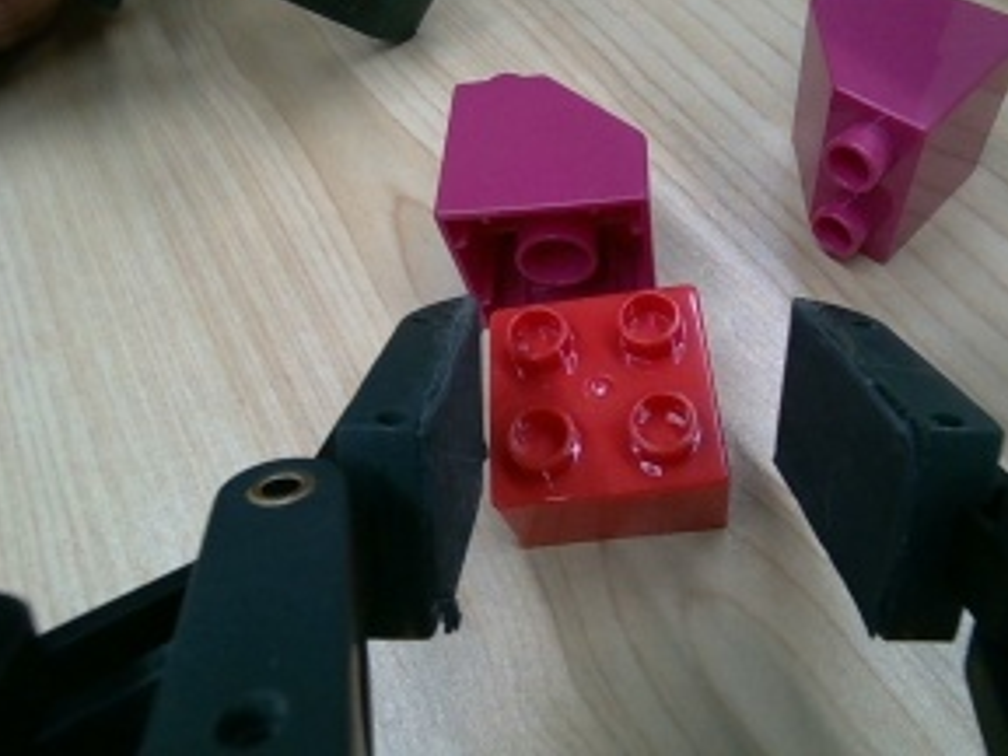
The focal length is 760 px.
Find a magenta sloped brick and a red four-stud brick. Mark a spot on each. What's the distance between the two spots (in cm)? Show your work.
Magenta sloped brick: pixel (540, 208), depth ≈ 10.9 cm
Red four-stud brick: pixel (610, 418), depth ≈ 10.4 cm
Difference across the image ≈ 3.1 cm
Depth difference = 10.9 − 10.4 = 0.5 cm
Straight-line distance = √(difference across the image² + depth difference²) = √(3.1² + 0.5²) = 3.1 cm
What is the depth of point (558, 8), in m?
0.184
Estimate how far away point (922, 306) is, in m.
0.126
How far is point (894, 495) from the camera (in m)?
0.071
